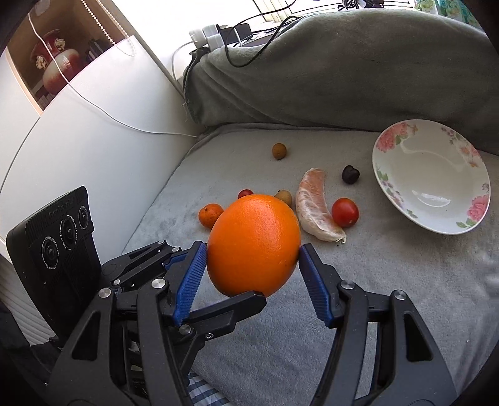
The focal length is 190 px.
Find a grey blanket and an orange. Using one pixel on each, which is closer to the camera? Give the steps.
Grey blanket: pixel (361, 69), depth ≈ 17.8 cm
Orange: pixel (253, 241), depth ≈ 10.7 cm
Compare the depths: 10.7 < 17.8
Closer: orange
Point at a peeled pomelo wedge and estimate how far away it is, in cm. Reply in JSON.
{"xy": [314, 216], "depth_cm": 20.3}
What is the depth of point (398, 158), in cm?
19.4
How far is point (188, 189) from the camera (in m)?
0.399
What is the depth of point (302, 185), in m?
0.234
